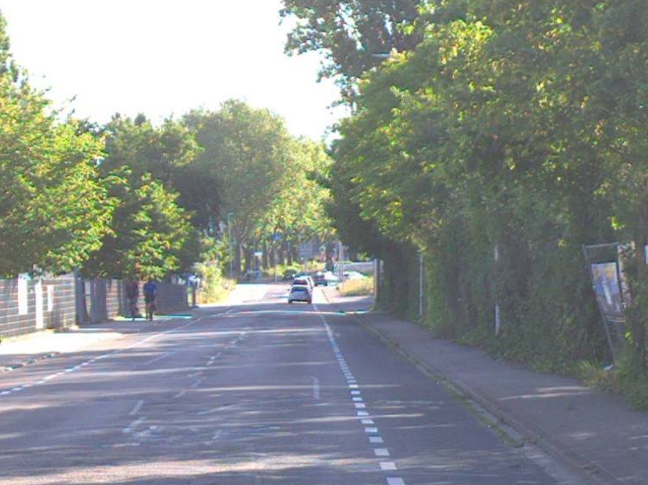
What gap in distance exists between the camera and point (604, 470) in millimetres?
22630

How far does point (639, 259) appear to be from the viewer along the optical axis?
39148 mm

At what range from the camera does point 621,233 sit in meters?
44.4

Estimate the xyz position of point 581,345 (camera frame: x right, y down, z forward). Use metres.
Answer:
(4.00, 1.59, 45.31)

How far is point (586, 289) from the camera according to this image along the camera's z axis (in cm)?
4537

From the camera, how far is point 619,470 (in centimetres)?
2243

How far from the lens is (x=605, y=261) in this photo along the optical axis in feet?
147

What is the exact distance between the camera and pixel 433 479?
69.6 ft

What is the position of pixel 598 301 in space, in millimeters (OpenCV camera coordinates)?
(4170, 887, 44560)

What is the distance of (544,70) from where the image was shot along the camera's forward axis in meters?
37.1

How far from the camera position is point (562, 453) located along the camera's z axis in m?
24.8
